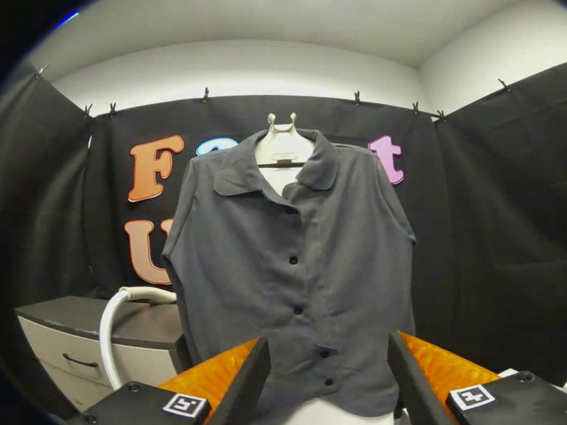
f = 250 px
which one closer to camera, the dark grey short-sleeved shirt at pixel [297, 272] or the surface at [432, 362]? The surface at [432, 362]
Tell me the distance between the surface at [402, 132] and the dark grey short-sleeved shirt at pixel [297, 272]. 1206 mm
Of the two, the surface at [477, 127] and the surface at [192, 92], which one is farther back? The surface at [192, 92]
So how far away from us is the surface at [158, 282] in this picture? 998 mm
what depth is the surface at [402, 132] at 1234 mm
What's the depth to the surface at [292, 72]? 1833 mm
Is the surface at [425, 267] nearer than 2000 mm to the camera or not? Yep
